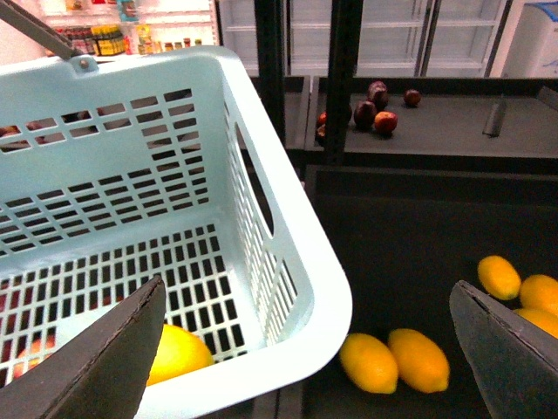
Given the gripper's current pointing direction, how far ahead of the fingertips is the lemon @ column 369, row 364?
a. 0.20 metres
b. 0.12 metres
a

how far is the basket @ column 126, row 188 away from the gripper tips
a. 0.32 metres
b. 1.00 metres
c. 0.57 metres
a

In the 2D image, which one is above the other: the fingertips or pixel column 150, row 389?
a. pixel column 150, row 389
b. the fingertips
b

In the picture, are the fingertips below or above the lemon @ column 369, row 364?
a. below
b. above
b

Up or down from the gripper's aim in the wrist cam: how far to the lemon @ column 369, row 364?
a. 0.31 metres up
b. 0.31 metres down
b

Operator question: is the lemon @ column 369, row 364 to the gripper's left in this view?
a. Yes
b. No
b

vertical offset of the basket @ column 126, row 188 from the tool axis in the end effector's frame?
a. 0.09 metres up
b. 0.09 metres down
b

